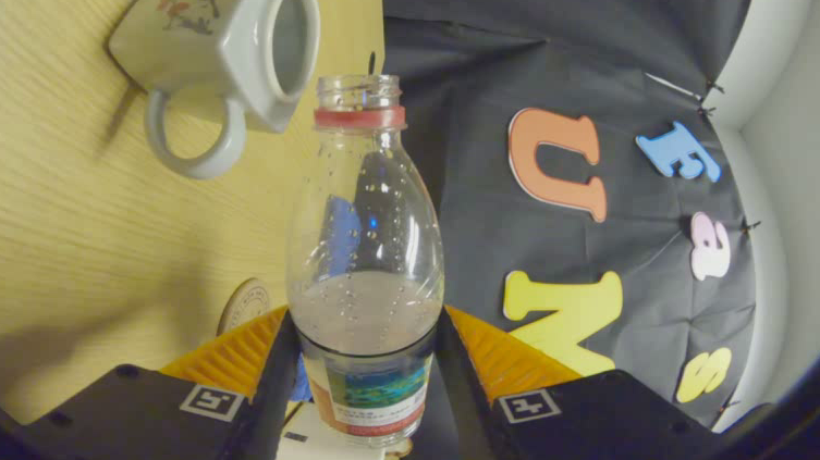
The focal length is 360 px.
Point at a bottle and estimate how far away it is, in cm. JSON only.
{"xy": [364, 282], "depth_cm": 10.5}
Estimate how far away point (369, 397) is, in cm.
11.1
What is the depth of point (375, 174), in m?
0.10
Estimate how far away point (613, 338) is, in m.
0.54
